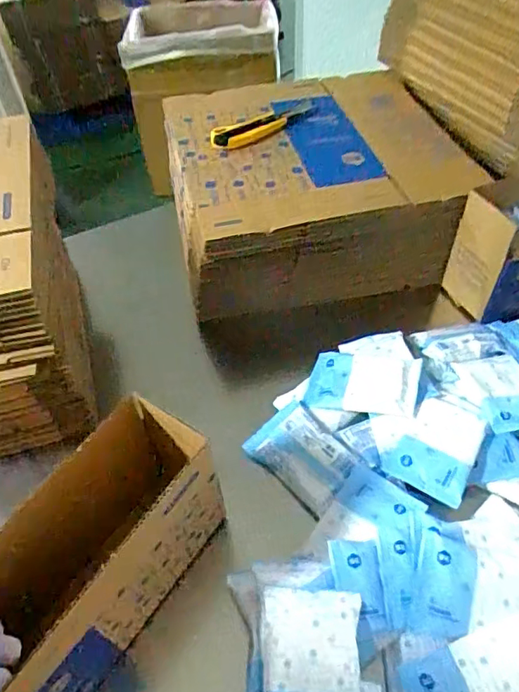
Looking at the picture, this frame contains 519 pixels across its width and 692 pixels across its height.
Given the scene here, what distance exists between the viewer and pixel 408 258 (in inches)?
32.88

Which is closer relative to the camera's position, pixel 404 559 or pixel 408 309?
pixel 404 559

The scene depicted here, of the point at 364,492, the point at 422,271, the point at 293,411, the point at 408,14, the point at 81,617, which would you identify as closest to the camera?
the point at 81,617

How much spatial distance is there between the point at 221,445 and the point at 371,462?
502 mm

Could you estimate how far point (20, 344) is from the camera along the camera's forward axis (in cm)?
56.8

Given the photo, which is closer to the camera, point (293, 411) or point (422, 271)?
point (293, 411)

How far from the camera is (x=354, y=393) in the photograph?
2.272ft

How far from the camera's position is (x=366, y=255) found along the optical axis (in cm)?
82.4

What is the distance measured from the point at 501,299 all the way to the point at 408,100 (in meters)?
0.437

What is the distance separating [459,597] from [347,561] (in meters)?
0.105

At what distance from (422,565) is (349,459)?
151 millimetres

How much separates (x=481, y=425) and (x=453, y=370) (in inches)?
3.75

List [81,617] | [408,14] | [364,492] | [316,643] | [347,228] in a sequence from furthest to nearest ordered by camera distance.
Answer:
[408,14], [347,228], [364,492], [316,643], [81,617]

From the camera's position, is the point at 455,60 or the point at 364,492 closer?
the point at 364,492

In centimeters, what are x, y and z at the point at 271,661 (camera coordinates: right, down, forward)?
(1.0, 27.0, 46.6)

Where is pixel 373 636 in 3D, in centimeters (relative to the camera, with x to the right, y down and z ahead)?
(10.5, 26.8, 50.1)

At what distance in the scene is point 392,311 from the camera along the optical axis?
914mm

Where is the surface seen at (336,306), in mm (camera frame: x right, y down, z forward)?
(130, -67, 919)

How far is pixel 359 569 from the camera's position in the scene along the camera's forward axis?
52.0 cm

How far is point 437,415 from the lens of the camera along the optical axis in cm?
66.2

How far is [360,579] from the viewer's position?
518mm

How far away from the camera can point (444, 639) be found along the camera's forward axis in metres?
0.492

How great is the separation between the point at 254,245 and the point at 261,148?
19.8 centimetres
